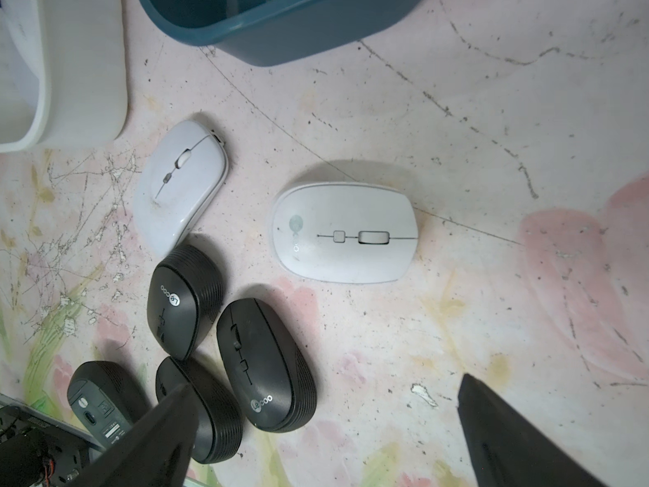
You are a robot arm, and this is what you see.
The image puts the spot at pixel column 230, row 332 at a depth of 20.9 centimeters.
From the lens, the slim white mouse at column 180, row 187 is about 20.2 centimeters away.
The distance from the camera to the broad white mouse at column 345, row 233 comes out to 15.7 centimeters.
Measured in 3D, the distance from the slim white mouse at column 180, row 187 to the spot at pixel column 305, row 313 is 12.6 centimeters.
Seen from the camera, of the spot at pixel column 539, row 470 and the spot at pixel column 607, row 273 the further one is the spot at pixel column 607, row 273.
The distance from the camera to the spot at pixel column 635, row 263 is 13.4 centimeters.
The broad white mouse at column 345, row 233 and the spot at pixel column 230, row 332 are 11.8 centimeters apart.
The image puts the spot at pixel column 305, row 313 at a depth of 20.8 centimeters.
